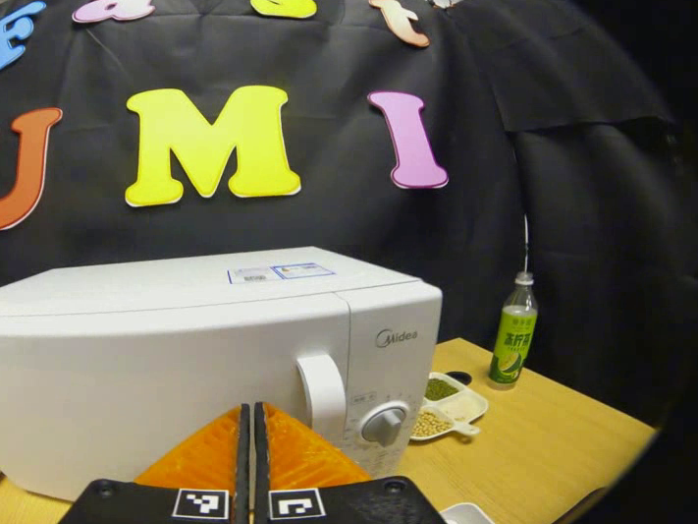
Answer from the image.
Question: Depth of the point at (25, 375) from the viewer, in inches? Roughly is fine. Just the number.
Answer: 4

Question: What's the camera depth reading for the point at (513, 234), in inches? Roughly is fine. Just the number.
Answer: 33

Question: Depth reading at the point at (456, 177), in inches? Roughly is fine. Just the number.
Answer: 30

Question: What's farther from the viewpoint: the point at (393, 370) or the point at (173, 193)?
Answer: point at (173, 193)

Question: Who's closer to the camera, the point at (363, 323) or the point at (129, 279)?
Answer: point at (363, 323)

Question: Not the pixel distance, the real one: how far is the point at (456, 177) from the point at (393, 370), in inches? Roughly is fine. Just the number.
Answer: 28

